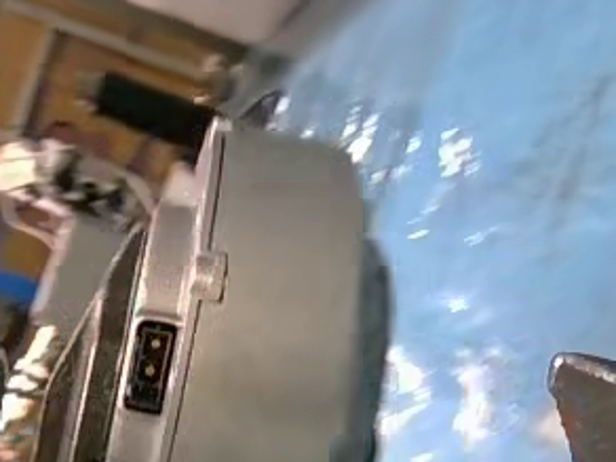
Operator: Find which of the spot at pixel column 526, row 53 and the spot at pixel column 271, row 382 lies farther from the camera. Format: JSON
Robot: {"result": "spot at pixel column 526, row 53"}
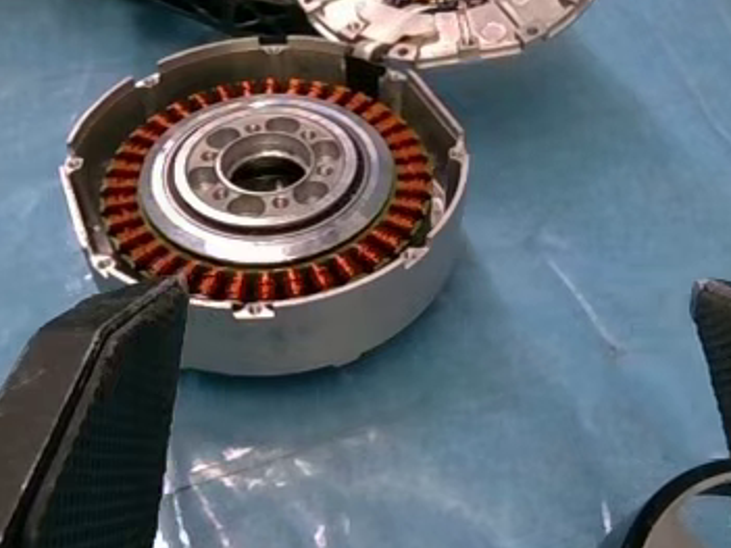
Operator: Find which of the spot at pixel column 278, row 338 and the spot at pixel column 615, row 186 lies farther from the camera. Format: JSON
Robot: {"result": "spot at pixel column 615, row 186"}
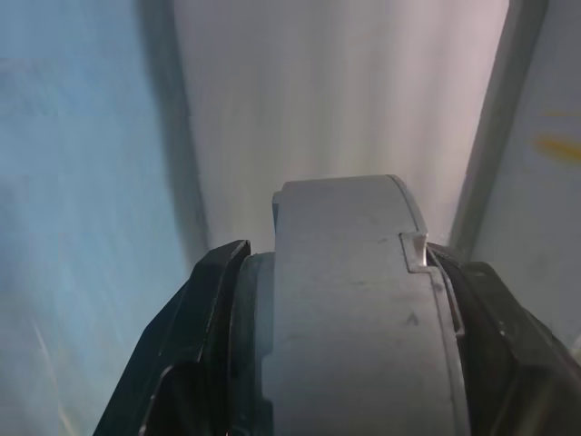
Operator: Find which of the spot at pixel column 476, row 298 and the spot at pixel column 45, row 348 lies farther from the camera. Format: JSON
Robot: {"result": "spot at pixel column 45, row 348"}
